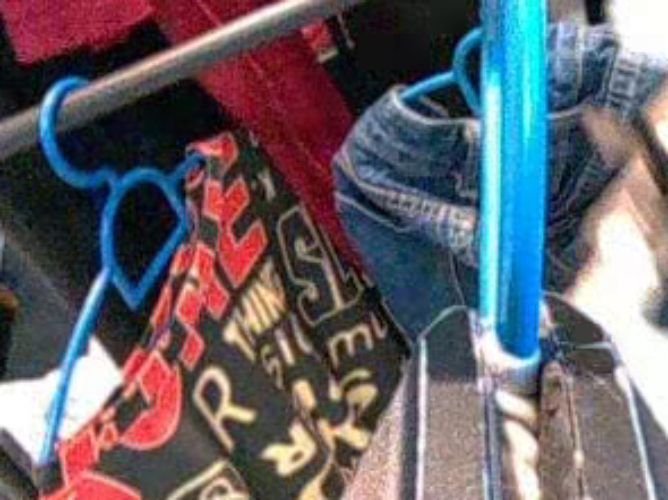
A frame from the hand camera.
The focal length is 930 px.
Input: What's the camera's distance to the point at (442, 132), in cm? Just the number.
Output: 53.1
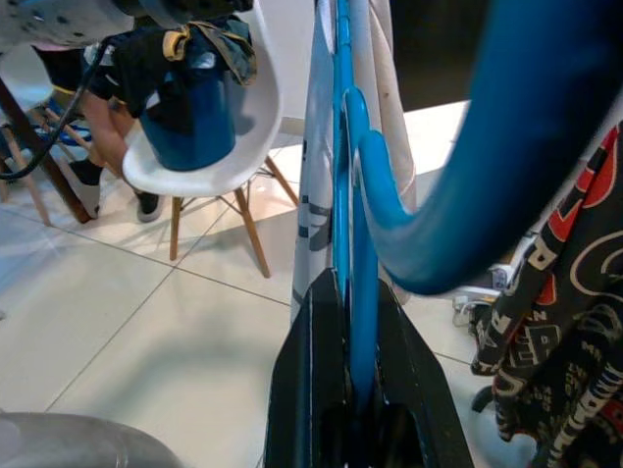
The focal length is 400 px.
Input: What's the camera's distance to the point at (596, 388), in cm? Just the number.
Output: 42.6
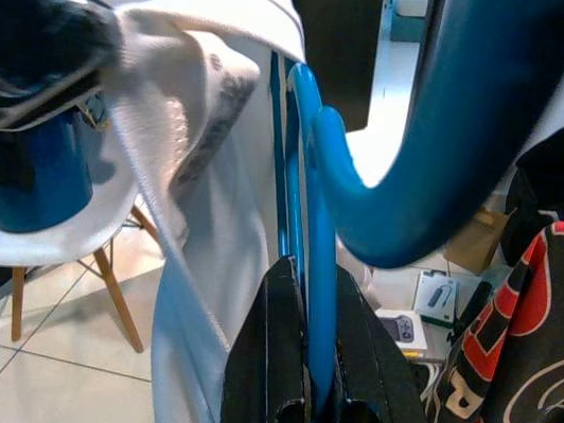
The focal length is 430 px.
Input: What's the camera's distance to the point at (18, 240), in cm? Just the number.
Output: 84.8
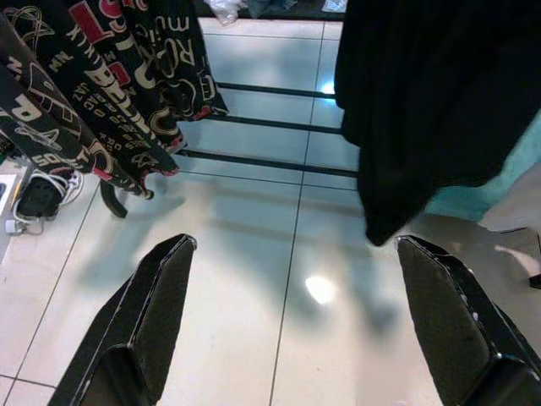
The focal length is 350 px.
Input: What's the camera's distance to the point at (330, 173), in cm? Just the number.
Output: 88.0
